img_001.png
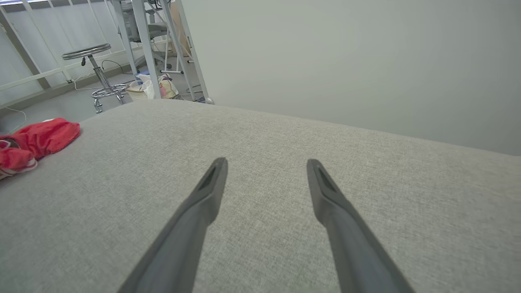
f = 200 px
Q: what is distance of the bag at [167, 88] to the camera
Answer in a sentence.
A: Looking through the camera, the bag at [167, 88] is about 137.0 cm away.
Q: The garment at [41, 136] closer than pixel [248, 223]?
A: no
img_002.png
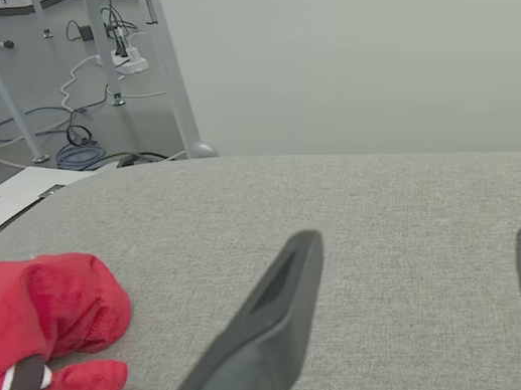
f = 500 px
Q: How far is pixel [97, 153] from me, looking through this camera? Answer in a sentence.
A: The z-distance from the camera to pixel [97, 153] is 141.7 cm.
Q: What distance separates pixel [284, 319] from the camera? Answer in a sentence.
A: The distance from the camera to pixel [284, 319] comes out to 8.1 cm.
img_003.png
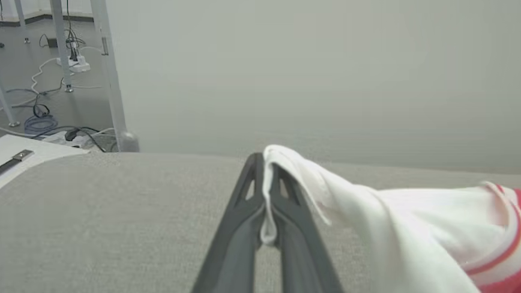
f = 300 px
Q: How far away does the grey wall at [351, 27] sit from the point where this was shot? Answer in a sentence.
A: The depth of the grey wall at [351, 27] is 51.5 cm.
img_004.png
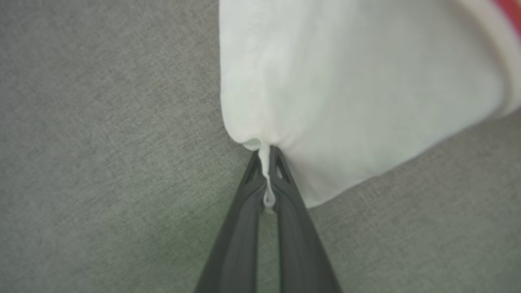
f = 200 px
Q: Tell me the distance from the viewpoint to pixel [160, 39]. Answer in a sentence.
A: The distance from the camera to pixel [160, 39] is 9.3 cm.
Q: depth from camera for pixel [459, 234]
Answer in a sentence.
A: The distance from the camera to pixel [459, 234] is 9.5 cm.
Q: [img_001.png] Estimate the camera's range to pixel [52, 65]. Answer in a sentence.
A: From the lens, pixel [52, 65] is about 216.6 cm away.
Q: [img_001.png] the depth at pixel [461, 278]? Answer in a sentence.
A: From where the picture was taken, pixel [461, 278] is about 10.8 cm away.
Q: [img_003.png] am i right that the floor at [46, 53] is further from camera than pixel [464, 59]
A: yes
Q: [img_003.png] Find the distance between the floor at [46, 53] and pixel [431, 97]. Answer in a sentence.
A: The vector from the floor at [46, 53] to pixel [431, 97] has a length of 218.3 cm.
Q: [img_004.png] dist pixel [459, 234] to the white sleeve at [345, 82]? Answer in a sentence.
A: The vector from pixel [459, 234] to the white sleeve at [345, 82] has a length of 9.8 cm.
